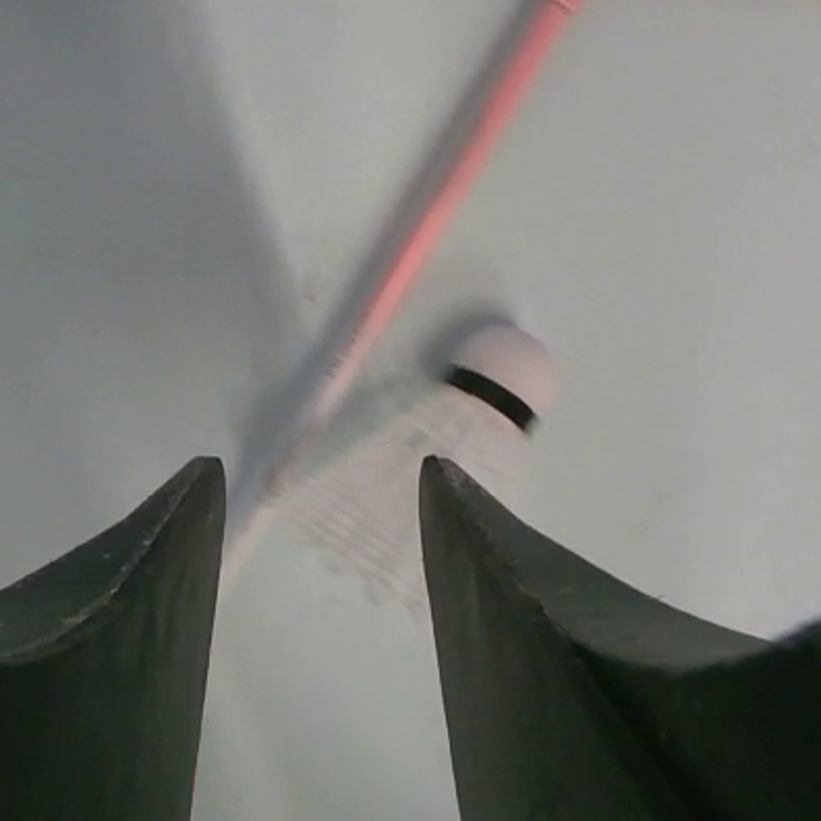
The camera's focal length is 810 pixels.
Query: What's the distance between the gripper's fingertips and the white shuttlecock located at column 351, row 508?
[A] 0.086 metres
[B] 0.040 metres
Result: [A] 0.086 metres
